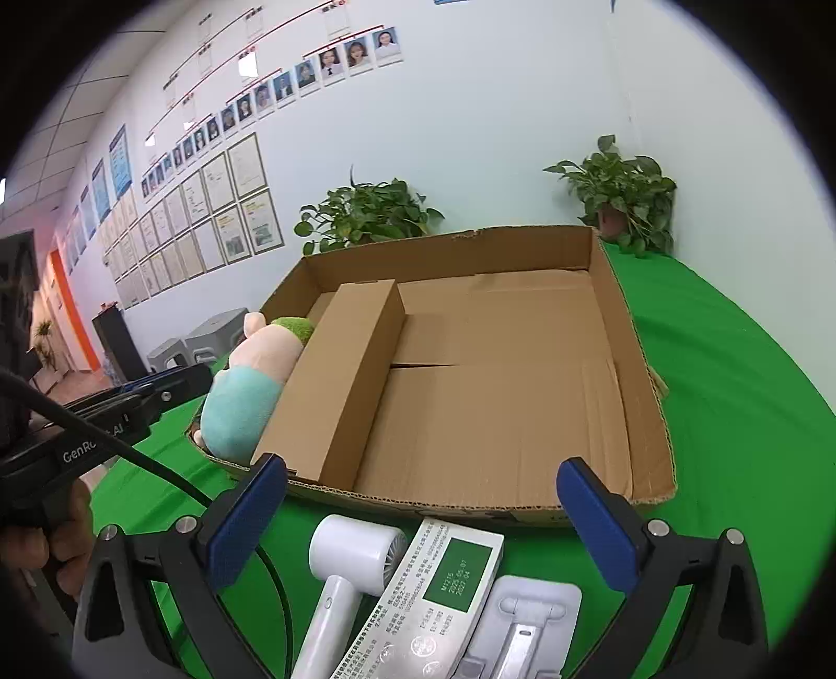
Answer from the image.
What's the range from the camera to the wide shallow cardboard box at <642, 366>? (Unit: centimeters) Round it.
Close to 21 centimeters.
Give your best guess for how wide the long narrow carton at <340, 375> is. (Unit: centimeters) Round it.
10 centimeters, roughly.
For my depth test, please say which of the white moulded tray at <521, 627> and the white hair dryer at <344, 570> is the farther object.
The white hair dryer sits farther back.
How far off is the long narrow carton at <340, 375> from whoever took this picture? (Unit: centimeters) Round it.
Its depth is about 30 centimeters.
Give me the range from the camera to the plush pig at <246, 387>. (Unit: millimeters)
That's 284 millimeters.
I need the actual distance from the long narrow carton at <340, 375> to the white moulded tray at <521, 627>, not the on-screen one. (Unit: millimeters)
It comes to 258 millimeters.
